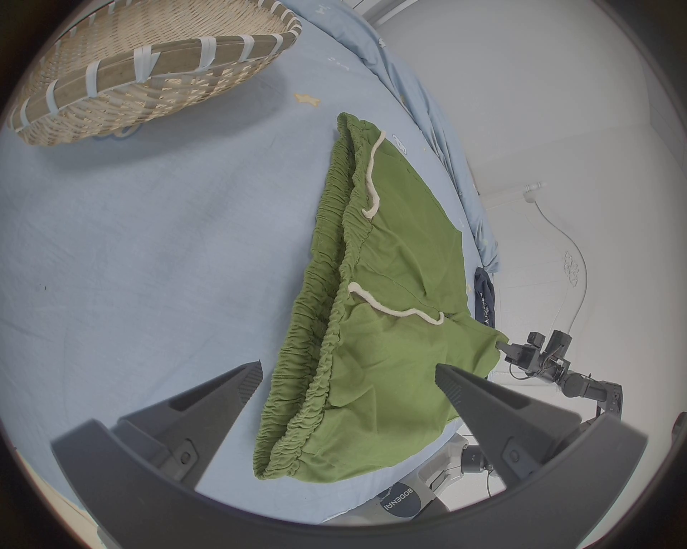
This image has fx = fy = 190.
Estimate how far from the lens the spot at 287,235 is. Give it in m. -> 0.14 meters
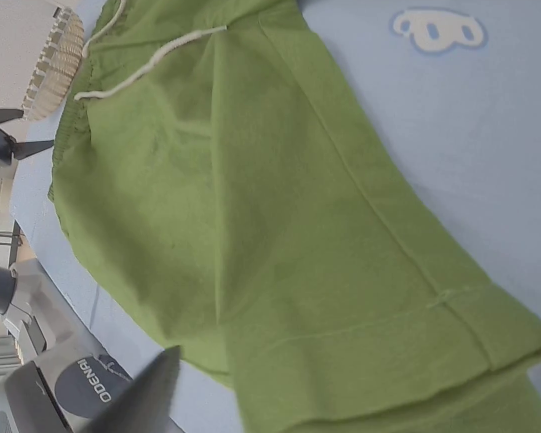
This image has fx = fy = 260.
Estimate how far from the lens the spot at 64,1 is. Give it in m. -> 1.12 meters
